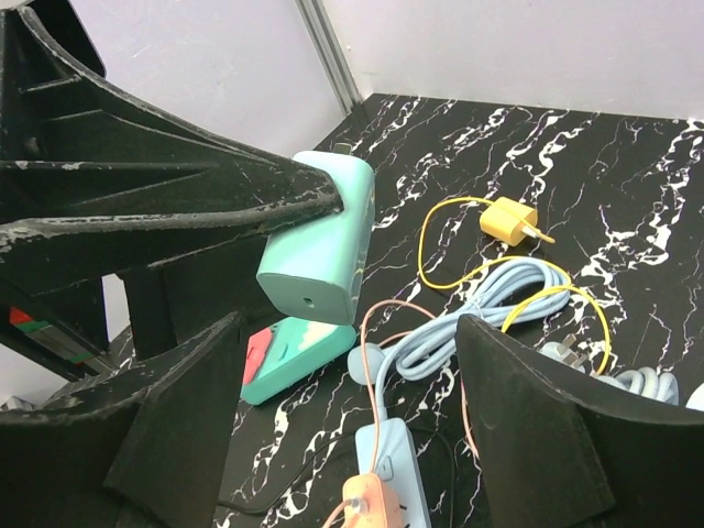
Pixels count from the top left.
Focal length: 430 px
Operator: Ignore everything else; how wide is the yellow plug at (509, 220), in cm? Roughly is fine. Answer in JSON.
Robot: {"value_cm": 6}
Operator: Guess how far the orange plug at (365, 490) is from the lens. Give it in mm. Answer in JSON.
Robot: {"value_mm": 283}
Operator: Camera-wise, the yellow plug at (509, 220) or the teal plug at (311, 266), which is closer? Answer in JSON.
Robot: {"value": "teal plug"}
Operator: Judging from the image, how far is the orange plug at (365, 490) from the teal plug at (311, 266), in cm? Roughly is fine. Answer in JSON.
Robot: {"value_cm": 22}
